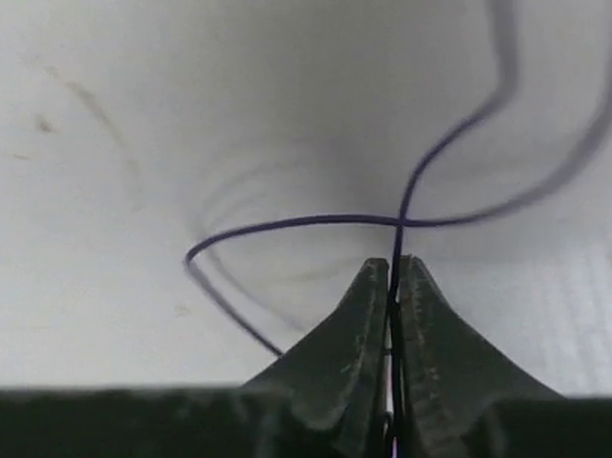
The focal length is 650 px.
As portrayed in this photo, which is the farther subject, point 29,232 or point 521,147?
point 29,232

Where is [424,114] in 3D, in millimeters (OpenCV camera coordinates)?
(26, -25, 139)

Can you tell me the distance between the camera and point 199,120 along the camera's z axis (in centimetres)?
15.7

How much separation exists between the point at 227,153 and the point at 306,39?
3.6 cm

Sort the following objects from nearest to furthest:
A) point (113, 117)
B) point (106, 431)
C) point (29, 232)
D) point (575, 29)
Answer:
point (106, 431) < point (575, 29) < point (113, 117) < point (29, 232)

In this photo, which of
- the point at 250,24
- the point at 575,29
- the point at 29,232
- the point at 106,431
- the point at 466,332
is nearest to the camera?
the point at 106,431

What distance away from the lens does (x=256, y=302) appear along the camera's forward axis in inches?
7.17

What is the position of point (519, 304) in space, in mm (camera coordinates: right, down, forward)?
(53, 18, 157)

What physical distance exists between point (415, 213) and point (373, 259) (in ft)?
0.05

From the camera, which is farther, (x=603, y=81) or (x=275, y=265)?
(x=275, y=265)

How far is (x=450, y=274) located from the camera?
159 mm

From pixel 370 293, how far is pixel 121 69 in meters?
0.08

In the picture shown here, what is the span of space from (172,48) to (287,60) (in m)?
0.03

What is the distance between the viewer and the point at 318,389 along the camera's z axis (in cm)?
7.8

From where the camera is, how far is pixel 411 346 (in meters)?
0.09

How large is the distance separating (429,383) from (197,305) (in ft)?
0.39

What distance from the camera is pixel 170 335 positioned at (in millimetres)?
198

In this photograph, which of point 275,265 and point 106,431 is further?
point 275,265

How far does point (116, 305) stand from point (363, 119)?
0.10m

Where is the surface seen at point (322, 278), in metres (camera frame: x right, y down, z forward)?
(0.005, 0.012, 0.171)

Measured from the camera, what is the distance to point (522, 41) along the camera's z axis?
124 mm

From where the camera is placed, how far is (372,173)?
15.0 centimetres

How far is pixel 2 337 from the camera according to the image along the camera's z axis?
221 mm
